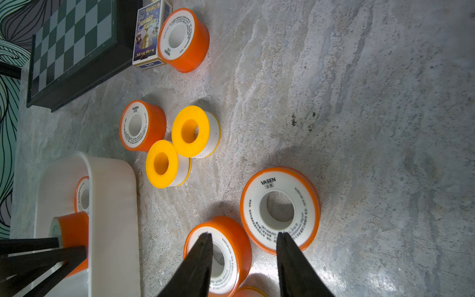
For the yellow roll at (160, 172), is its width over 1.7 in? yes
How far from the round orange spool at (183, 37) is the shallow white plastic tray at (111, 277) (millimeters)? 295 mm
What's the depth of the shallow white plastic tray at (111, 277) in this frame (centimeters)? 20.2 cm
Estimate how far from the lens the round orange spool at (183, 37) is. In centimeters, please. 22.1 cm
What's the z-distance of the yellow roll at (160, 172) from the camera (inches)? 8.5 in
